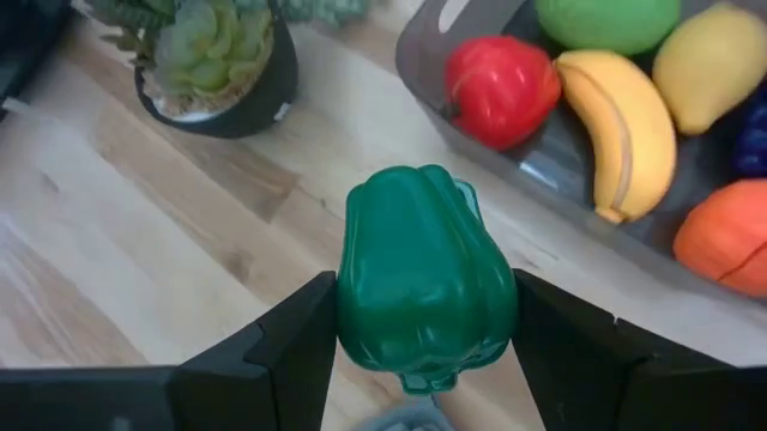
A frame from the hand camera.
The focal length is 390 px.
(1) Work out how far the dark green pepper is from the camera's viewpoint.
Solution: ~8.3cm
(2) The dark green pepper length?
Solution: ~5.9cm
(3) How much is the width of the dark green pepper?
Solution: ~4.1cm
